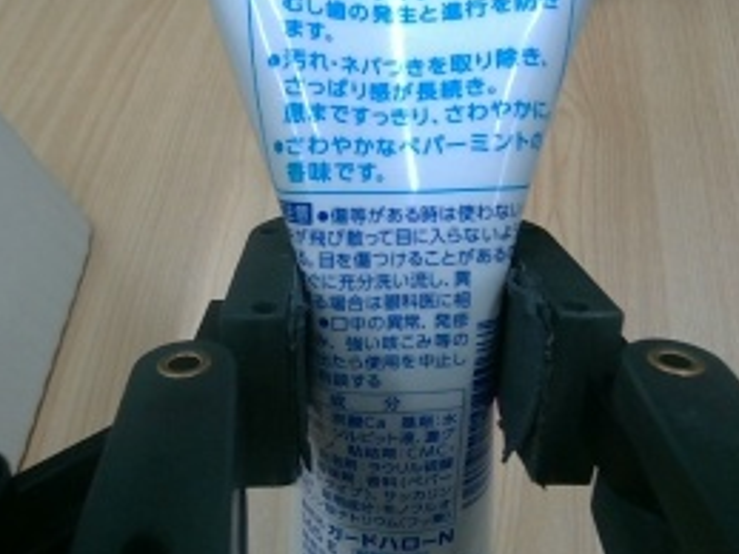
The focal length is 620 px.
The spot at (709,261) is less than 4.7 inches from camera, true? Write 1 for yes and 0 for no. 0
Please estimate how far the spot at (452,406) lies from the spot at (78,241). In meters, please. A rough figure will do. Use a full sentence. The Euclidean distance from the spot at (452,406) to the spot at (78,241) measures 0.22 meters.
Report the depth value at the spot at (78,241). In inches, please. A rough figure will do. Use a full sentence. Looking through the camera, the spot at (78,241) is about 10 inches away.
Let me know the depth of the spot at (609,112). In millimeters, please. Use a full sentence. Seen from the camera, the spot at (609,112) lies at a depth of 267 millimeters.
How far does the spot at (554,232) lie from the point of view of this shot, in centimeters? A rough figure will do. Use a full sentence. The spot at (554,232) has a depth from the camera of 24 centimeters.
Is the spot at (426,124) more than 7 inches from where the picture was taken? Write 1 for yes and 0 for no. 0
